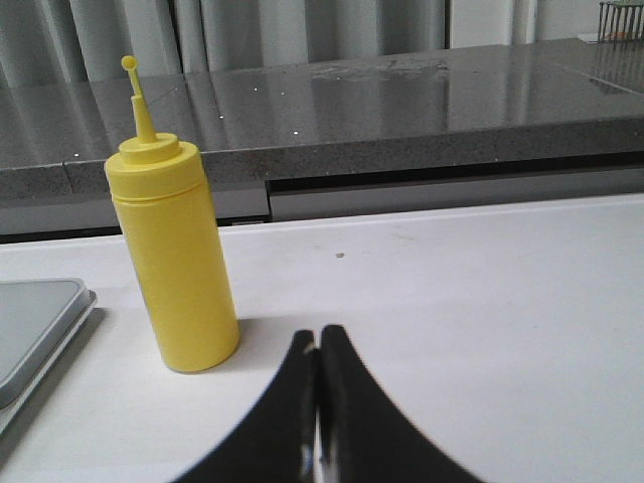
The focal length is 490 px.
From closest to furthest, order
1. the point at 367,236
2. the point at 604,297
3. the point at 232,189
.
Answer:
the point at 604,297 < the point at 367,236 < the point at 232,189

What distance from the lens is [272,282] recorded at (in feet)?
1.56

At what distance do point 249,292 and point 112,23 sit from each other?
2.796ft

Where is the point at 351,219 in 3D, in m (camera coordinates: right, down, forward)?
(0.030, -0.012, 0.577)

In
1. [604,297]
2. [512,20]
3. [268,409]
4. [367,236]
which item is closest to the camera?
[268,409]

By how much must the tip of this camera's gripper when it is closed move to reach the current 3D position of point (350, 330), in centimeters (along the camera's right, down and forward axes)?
(1.9, 4.9, 28.2)

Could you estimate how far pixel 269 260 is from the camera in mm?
512

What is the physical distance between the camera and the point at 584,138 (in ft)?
1.75

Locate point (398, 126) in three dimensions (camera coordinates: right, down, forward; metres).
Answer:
(0.085, -0.121, 0.573)

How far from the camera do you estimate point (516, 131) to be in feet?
1.74

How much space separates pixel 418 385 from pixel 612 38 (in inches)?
37.59

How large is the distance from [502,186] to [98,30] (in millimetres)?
898

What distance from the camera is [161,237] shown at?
0.32 meters

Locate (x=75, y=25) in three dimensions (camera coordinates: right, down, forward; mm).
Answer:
(-513, -421, 1021)

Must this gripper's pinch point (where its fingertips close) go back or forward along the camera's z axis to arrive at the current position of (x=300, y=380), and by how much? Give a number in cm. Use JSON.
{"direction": "back", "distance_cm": 2.9}

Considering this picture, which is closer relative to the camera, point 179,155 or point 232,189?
point 179,155

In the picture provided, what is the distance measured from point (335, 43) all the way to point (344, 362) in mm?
1083

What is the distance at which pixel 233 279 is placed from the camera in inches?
19.10

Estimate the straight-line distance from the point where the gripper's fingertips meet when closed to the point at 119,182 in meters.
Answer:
0.24

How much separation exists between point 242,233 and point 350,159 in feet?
0.50

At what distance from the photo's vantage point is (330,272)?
0.48 metres

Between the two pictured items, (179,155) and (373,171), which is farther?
(373,171)

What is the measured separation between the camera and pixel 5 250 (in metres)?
0.60

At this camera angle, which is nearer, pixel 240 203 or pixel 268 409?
pixel 268 409

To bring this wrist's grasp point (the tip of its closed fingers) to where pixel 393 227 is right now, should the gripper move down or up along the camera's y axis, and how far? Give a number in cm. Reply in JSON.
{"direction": "up", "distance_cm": 3.5}

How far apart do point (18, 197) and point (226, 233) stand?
9.54 inches

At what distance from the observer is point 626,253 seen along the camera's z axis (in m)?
0.46
